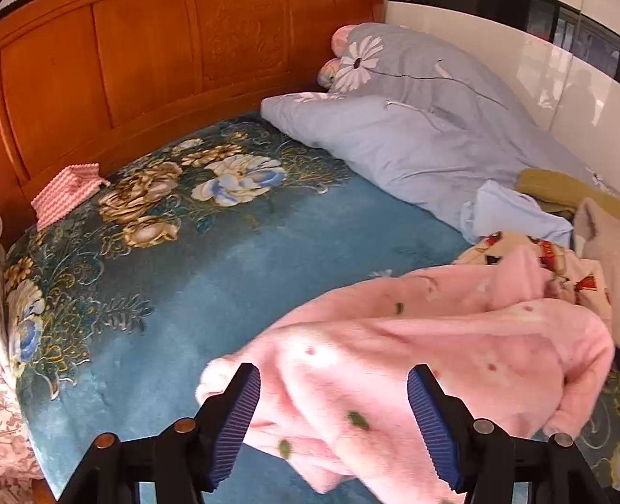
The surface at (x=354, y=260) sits 399 millimetres from the camera.
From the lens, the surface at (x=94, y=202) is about 496 millimetres away.
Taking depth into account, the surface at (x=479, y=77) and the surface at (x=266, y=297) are 874 millimetres apart.
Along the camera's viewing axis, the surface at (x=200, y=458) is 57 millimetres out.
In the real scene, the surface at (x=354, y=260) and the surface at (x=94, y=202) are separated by 546 millimetres, point to point.
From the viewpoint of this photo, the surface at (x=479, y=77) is 665 millimetres away.
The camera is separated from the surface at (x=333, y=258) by 399 millimetres.
